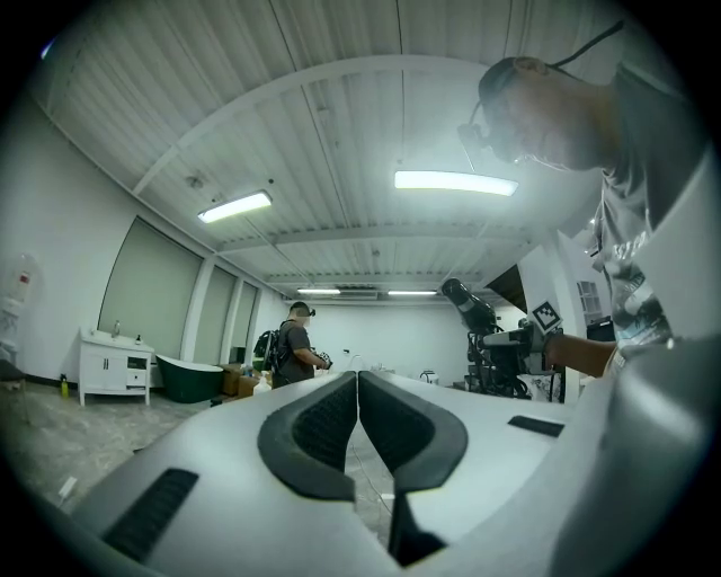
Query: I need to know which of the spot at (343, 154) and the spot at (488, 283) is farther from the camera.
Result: The spot at (488, 283)
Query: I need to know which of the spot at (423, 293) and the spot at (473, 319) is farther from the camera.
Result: The spot at (423, 293)
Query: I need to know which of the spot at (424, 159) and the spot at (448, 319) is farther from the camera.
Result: The spot at (448, 319)
